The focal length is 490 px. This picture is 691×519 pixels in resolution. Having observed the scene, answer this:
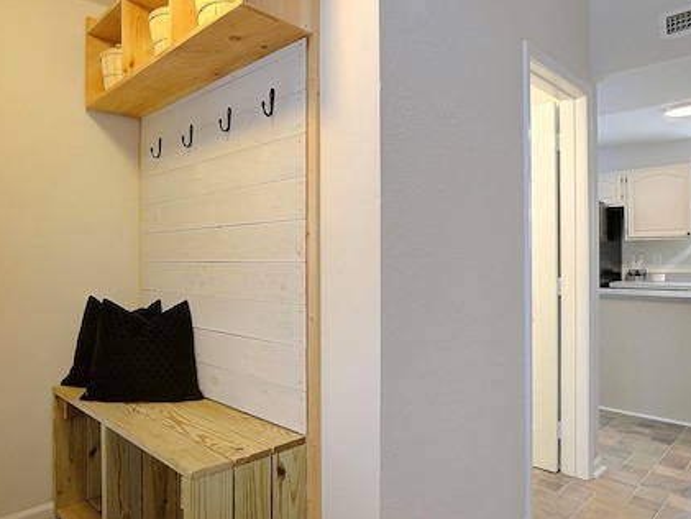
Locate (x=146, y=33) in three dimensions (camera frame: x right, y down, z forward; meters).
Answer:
(-0.81, -0.92, 1.92)

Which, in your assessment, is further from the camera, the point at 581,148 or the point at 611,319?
the point at 611,319

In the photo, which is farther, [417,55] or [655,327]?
[655,327]

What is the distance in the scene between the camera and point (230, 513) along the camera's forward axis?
1.33 metres

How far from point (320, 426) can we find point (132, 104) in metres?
1.61

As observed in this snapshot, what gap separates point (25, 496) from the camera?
6.29 feet

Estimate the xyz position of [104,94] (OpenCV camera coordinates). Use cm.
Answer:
(-103, -71, 199)

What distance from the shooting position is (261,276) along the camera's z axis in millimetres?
1687

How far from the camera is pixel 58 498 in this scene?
1958mm

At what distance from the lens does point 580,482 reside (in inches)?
104

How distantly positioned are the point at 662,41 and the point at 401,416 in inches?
98.1

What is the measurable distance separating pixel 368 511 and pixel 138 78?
5.56 ft

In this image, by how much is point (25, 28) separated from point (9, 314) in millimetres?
1213

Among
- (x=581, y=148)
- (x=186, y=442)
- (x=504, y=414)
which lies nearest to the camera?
(x=186, y=442)

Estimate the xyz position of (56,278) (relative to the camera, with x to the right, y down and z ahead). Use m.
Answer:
(-1.28, 0.08, 2.01)

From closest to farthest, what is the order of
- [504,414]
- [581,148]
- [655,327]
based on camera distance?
[504,414] → [581,148] → [655,327]

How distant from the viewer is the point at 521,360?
2025 millimetres

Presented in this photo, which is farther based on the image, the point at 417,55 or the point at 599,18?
the point at 599,18

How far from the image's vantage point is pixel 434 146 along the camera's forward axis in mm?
1579

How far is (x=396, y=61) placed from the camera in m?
1.43

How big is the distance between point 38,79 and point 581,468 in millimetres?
3202

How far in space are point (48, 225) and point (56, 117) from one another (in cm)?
48

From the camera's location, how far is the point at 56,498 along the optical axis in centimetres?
195
